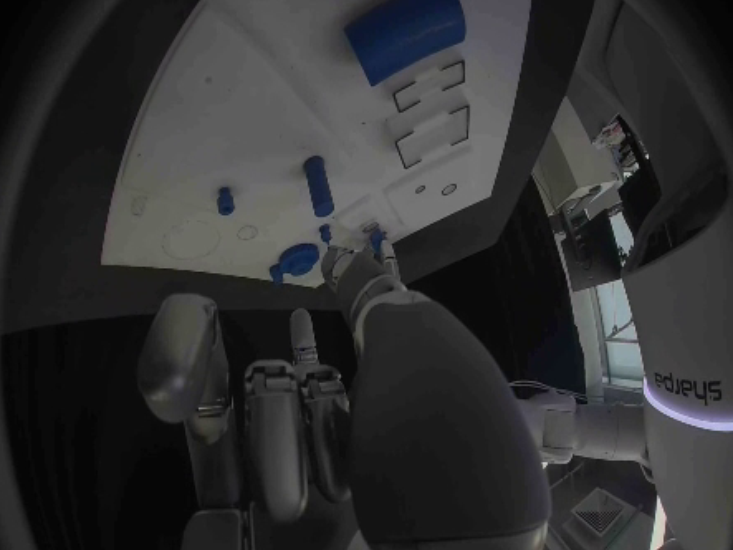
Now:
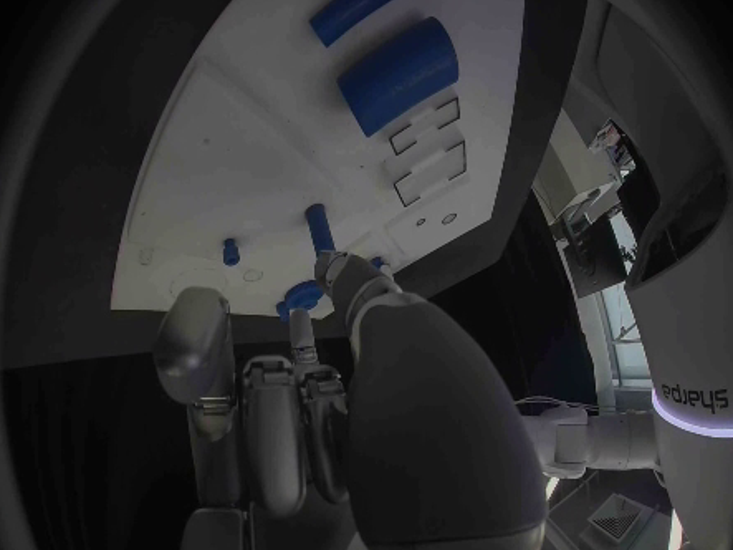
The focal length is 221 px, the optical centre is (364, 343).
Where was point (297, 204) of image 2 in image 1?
[296, 155]
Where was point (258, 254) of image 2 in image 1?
[254, 206]
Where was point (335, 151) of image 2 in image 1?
[337, 104]
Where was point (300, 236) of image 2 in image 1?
[297, 190]
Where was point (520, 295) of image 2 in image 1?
[515, 282]
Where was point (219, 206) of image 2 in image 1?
[216, 151]
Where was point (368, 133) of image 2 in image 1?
[372, 82]
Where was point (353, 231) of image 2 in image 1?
[352, 191]
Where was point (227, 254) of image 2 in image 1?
[222, 203]
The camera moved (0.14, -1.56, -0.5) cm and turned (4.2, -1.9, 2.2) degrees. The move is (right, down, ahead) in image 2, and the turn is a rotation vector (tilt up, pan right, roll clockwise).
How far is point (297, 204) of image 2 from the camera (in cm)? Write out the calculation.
Match in image 1: (296, 155)
Lens distortion: too large to triangulate
Depth by eye ≈ 15.8 cm
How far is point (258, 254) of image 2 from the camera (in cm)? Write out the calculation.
Match in image 1: (254, 206)
Lens distortion: too large to triangulate
Depth by eye ≈ 19.3 cm
